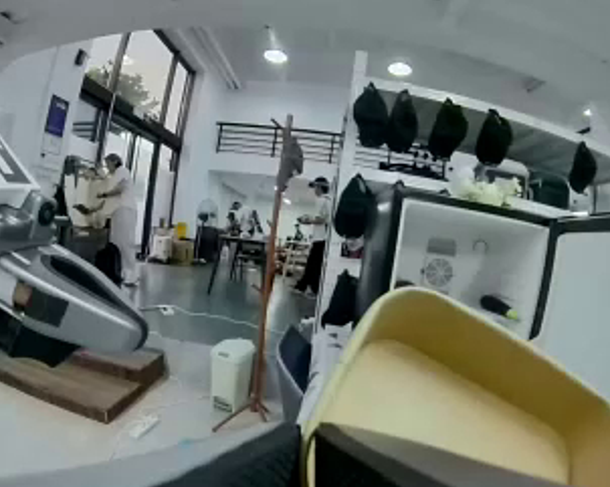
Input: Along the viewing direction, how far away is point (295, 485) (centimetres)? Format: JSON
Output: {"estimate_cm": 9}
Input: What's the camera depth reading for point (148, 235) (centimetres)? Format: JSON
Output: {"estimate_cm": 557}
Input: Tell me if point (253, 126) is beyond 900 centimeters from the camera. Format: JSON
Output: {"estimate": false}
